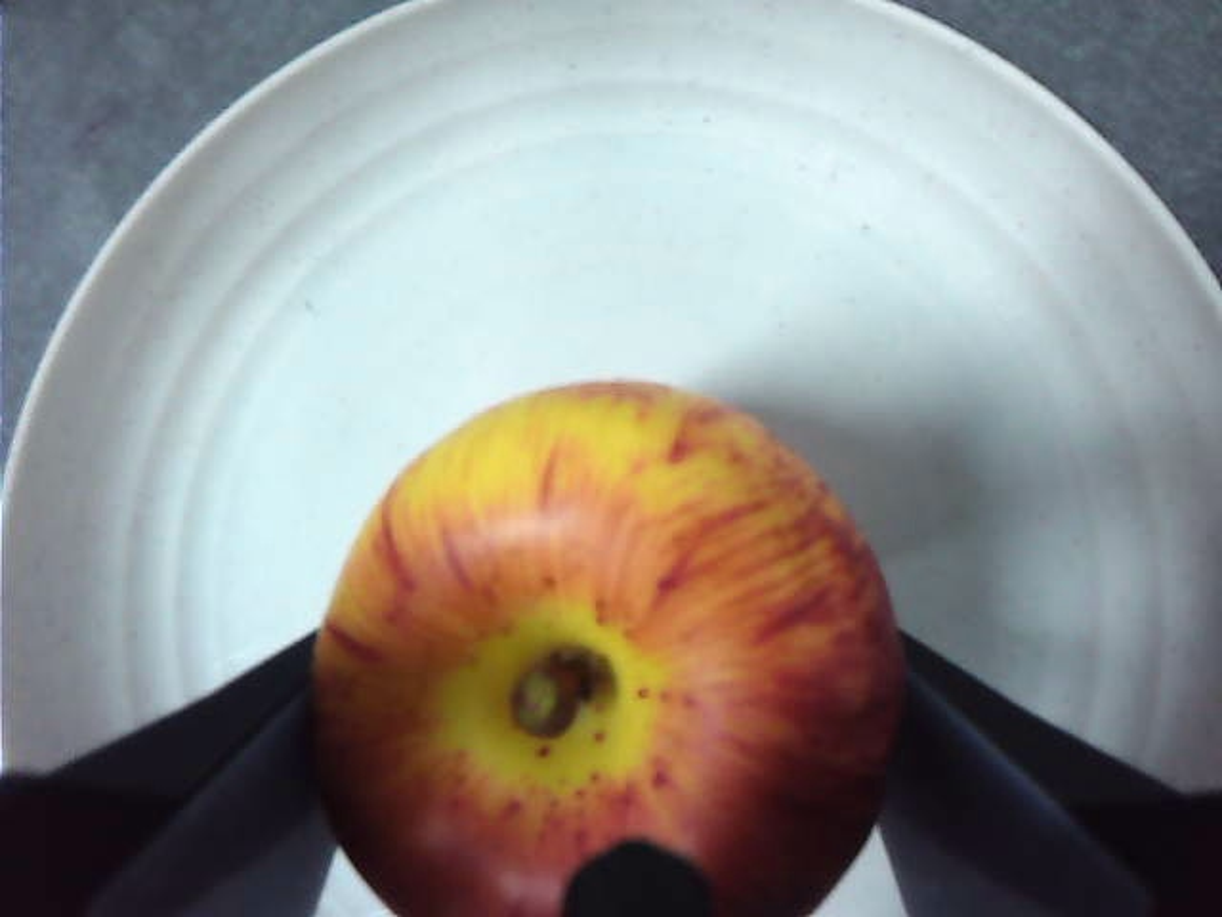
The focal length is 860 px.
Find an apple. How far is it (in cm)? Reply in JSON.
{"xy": [608, 629], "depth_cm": 8.3}
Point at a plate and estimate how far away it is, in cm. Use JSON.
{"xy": [812, 214], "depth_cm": 14.8}
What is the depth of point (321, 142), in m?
0.151
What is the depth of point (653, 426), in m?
0.088
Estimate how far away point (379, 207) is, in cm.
15.6
